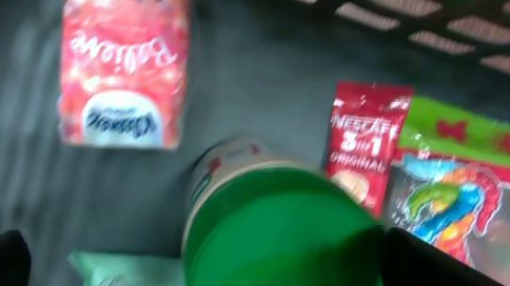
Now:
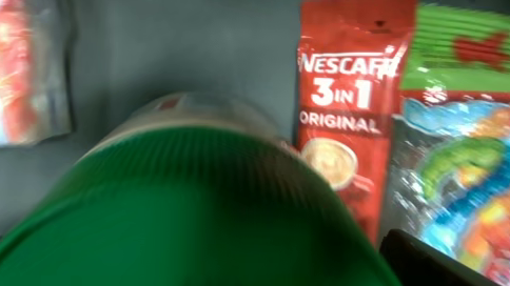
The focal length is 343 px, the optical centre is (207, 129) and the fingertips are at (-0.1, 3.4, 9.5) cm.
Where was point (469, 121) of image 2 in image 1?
[440, 173]
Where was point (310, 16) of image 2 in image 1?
[343, 91]
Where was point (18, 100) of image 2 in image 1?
[172, 121]
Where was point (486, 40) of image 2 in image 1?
[456, 123]
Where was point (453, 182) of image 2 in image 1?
[427, 210]
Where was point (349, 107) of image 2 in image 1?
[366, 153]
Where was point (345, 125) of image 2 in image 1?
[362, 164]
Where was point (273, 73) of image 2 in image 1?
[308, 124]
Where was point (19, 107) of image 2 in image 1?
[172, 125]
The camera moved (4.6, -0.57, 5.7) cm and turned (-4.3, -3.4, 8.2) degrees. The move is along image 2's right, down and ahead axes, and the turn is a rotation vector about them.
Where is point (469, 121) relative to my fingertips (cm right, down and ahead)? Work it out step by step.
Same point in image 1: (440, 173)
Lens distortion: small
Without the rotation = (440, 173) rotated by (4.3, 3.4, -8.2) degrees = (472, 112)
Shift in y = 112 - 121 = -9 px, too small to triangulate
Estimated depth: about 9.9 cm
Right of the camera = (x - centre x) * depth / focal length = (469 - 207) * 9.9 / 343 = 7.6 cm
Down from the camera = (y - centre y) * depth / focal length = (121 - 129) * 9.9 / 343 = -0.2 cm
From the fingertips = (right, down, depth) - fingertips = (7.6, -0.2, 9.9) - (-0.1, 3.4, 9.5) = (7.7, -3.6, 0.4) cm
Between the fingers? no
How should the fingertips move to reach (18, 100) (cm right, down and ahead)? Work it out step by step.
Same point in image 1: (172, 121)
Lens distortion: small
Without the rotation = (172, 121) rotated by (4.3, 3.4, -8.2) degrees = (190, 99)
Shift in x = 190 - 18 = 172 px
Pixels from centre = 190 - 207 = -17 px
Depth = (focal length * move right - pixels from centre * move ahead) / shift = (343 * 4.6 - (-17) * 5.7) / 172 = (1577.8 - (-96.9)) / 172 = 1674.7 / 172 = 9.7 cm
Right of the camera = (x - centre x) * depth / focal length = (18 - 207) * 9.7 / 343 = -5.3 cm
Down from the camera = (y - centre y) * depth / focal length = (100 - 129) * 9.7 / 343 = -0.8 cm
From the fingertips = (right, down, depth) - fingertips = (-5.3, -0.8, 9.7) - (-0.1, 3.4, 9.5) = (-5.2, -4.2, 0.2) cm
Between the fingers? no
